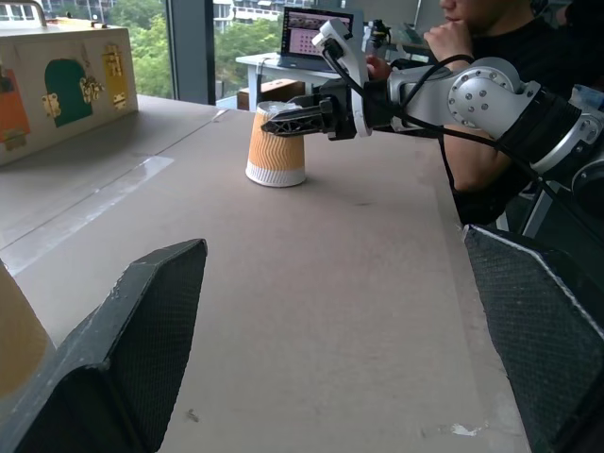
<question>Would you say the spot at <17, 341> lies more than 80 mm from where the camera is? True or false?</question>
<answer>true</answer>
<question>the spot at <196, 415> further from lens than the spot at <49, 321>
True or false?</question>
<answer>false</answer>
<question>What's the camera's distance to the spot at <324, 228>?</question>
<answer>approximately 371 mm</answer>
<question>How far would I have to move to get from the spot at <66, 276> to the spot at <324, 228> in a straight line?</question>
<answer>approximately 224 mm</answer>
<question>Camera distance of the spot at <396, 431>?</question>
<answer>approximately 199 mm</answer>
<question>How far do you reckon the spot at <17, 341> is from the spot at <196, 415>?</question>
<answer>approximately 98 mm</answer>
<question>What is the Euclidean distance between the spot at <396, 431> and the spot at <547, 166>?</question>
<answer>approximately 272 mm</answer>
